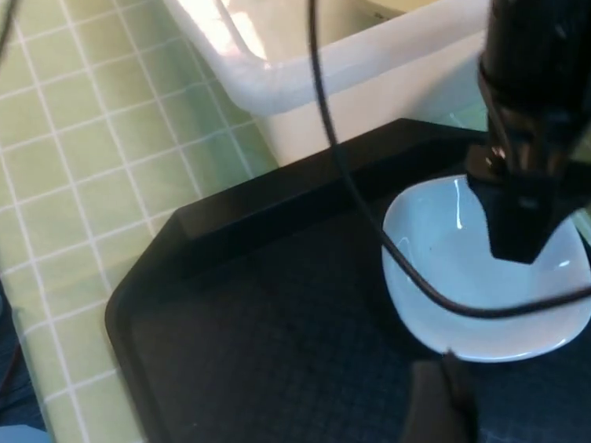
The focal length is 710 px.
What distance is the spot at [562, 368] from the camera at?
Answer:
Approximately 0.440 m.
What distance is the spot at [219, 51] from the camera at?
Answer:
Approximately 0.386 m.
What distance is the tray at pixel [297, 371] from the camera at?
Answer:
Approximately 0.450 m.
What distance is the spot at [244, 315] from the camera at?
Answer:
Approximately 0.469 m.
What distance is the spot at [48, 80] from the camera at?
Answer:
Approximately 0.576 m.
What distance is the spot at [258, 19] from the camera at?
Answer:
Approximately 0.589 m.
